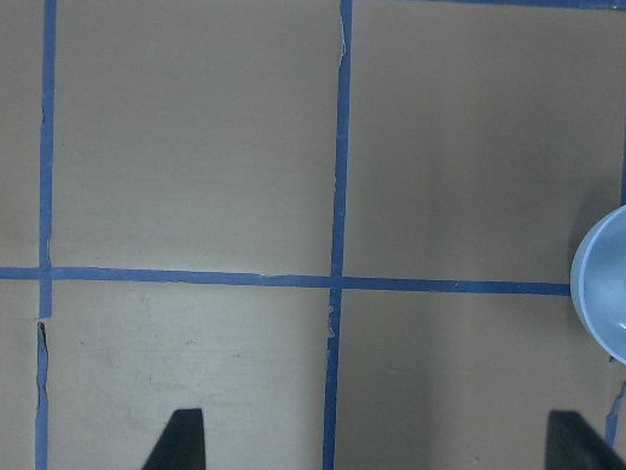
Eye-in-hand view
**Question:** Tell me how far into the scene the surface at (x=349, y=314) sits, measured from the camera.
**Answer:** 47.3 centimeters

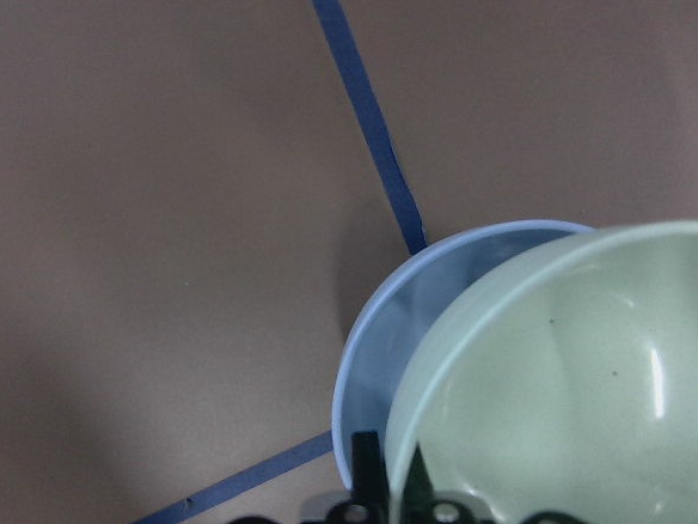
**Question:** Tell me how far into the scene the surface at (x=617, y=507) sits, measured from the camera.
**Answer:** 17.1 centimeters

